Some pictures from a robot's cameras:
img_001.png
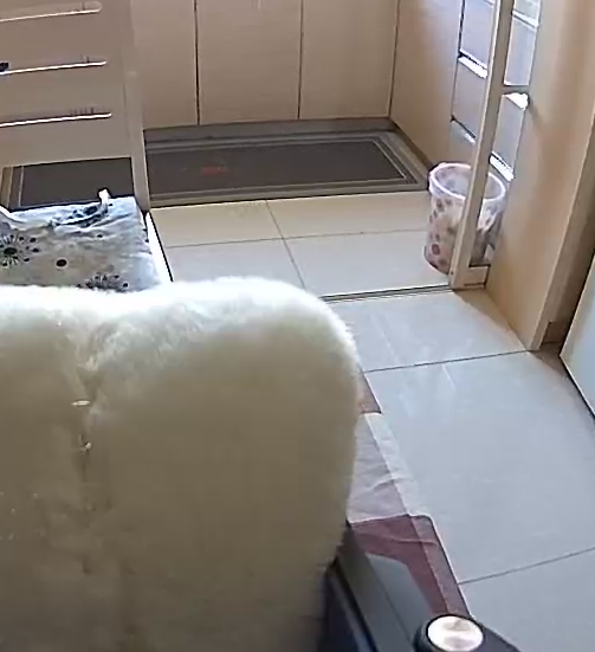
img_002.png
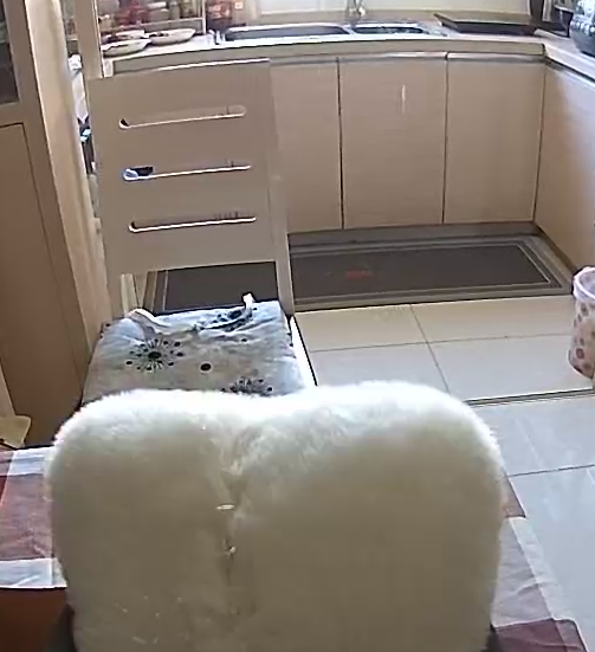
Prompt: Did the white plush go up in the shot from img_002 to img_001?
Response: Yes.

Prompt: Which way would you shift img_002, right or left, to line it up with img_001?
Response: Left.

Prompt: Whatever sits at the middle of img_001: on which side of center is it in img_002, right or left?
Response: Right.

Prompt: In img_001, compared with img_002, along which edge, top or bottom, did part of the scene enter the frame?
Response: Bottom.

